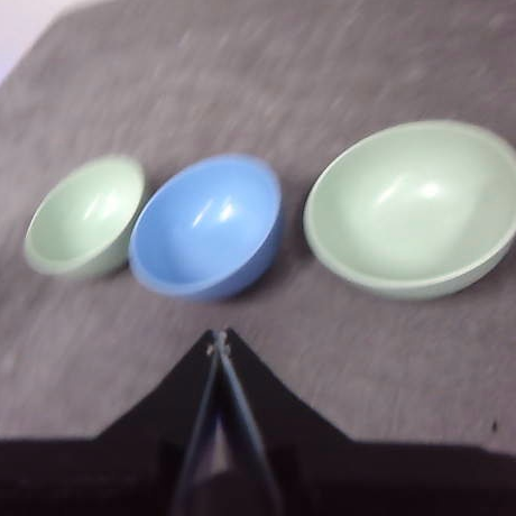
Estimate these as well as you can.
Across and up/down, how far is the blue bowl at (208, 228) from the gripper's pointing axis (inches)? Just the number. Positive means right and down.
-0.4, 3.3

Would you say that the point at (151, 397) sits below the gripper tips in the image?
yes

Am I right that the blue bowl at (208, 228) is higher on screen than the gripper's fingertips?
yes

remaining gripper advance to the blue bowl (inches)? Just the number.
12.9

